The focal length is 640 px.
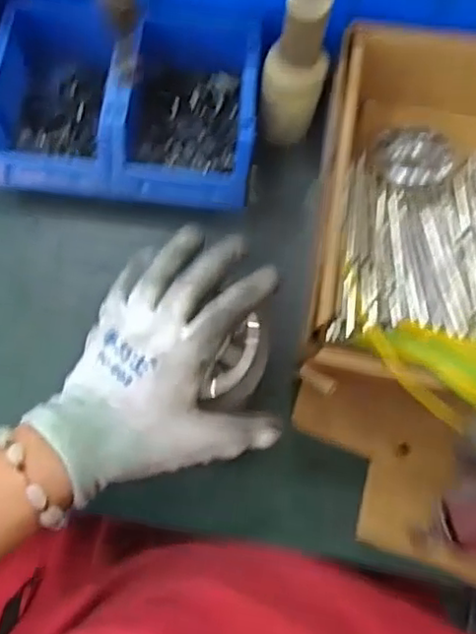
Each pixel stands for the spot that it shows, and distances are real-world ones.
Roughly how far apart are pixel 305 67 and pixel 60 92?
0.747 feet

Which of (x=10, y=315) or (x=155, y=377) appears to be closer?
(x=155, y=377)

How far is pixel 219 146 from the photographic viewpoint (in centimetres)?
54.2

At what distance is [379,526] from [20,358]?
282mm

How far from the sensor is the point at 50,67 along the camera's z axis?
0.547 m

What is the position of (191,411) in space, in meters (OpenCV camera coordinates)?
(-0.027, 0.053, 0.379)

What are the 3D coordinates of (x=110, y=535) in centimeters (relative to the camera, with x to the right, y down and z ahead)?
(-9.6, 16.1, 49.7)

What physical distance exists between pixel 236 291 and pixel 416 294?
0.167m

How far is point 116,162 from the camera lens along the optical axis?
18.99 inches

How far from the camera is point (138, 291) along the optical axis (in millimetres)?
400

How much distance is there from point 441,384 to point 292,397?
0.123 m

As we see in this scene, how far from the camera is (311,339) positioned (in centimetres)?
41.3

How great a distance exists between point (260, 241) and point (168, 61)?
0.180m

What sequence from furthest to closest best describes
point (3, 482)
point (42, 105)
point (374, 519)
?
point (42, 105)
point (374, 519)
point (3, 482)

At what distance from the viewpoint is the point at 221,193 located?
0.500 metres

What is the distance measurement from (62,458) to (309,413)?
197 mm

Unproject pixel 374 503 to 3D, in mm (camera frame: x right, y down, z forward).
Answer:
(93, 126, 465)

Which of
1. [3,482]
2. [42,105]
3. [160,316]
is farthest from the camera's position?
[42,105]

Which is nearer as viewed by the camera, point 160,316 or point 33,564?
point 160,316

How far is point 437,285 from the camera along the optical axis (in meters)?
0.487

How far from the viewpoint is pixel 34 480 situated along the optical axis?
1.140ft

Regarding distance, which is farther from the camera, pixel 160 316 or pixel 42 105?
pixel 42 105

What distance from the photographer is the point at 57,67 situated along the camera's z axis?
21.60 inches
